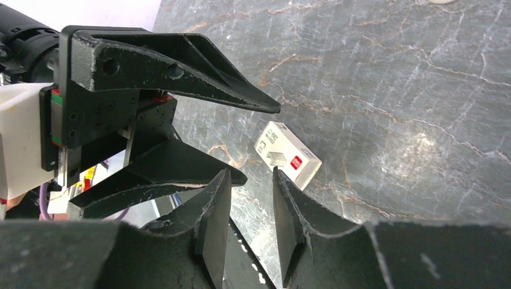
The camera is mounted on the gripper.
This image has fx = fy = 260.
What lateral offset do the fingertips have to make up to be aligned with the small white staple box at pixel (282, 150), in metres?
Centering the tool tip on the small white staple box at pixel (282, 150) calls for a sideways translation of 0.024 metres to the right.

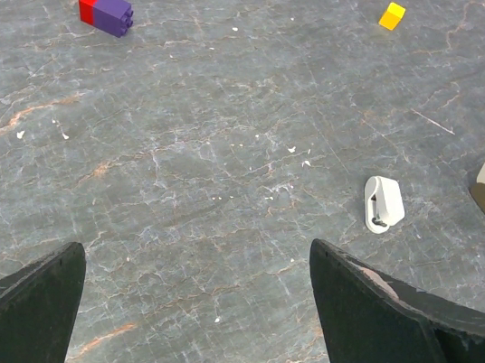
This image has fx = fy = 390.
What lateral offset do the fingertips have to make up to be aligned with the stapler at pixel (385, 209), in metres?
Centering the tool tip on the stapler at pixel (385, 209) calls for a sideways translation of 0.207 metres to the right.

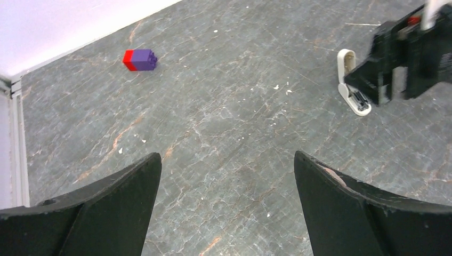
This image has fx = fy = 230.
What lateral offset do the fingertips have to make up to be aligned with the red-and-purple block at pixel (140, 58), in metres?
Centering the tool tip on the red-and-purple block at pixel (140, 58) calls for a sideways translation of 0.179 metres to the left.

